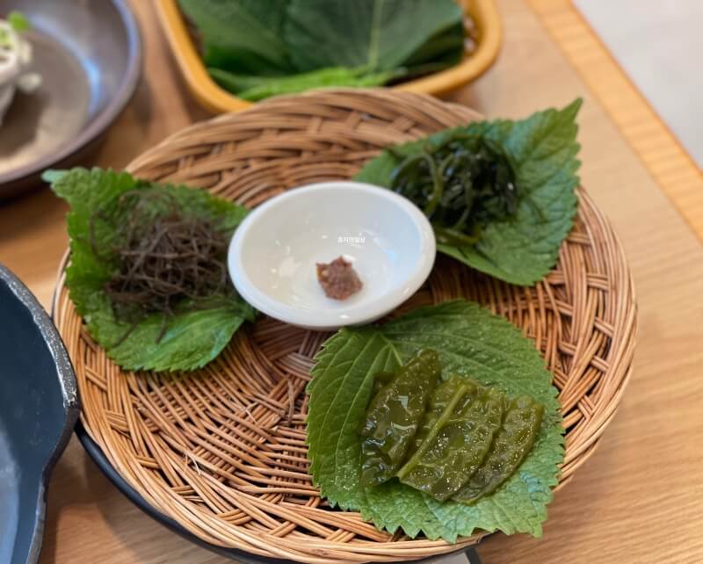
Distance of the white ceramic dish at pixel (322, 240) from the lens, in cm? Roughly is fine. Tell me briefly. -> Looks like 50 centimeters.
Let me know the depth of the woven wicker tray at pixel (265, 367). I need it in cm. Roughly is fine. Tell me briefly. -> The woven wicker tray at pixel (265, 367) sits about 46 centimeters away.
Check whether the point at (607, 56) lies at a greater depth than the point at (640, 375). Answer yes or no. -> Yes
